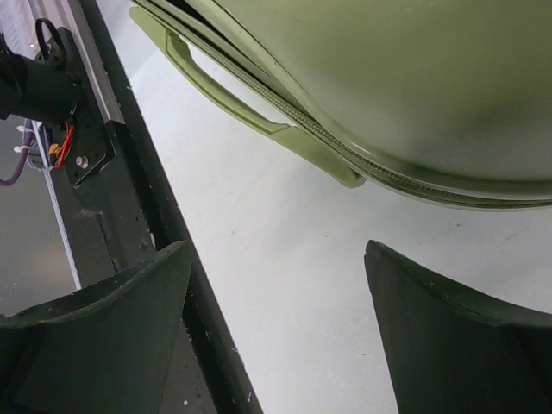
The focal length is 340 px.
**What is the depth value of the surface at <78, 356> in centimeters? A rough figure will do. Return JSON.**
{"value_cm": 7}

**How far are the surface at <27, 280> and the surface at <225, 238> from each other in centimeters? A rough figure will do. Return JSON.**
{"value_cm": 31}

**The surface at <225, 238>: how much farther than the surface at <104, 341> in centimeters? A rough figure will do. Return JSON.**
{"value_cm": 22}

**Looking at this photo, is the surface at <312, 317> or the surface at <197, 118> farther from where the picture was taken? Return JSON.**
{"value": "surface at <197, 118>"}

**So which is further, the surface at <27, 280> or the surface at <146, 166>? Return JSON.**
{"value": "surface at <27, 280>"}

